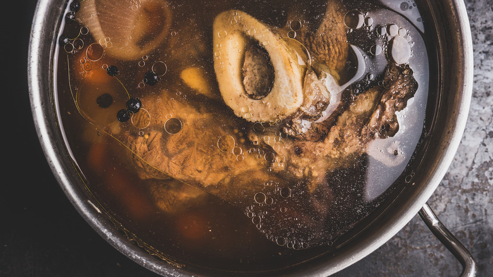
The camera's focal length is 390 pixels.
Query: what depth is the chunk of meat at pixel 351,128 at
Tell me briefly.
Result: It's roughly 18.8cm from the lens.
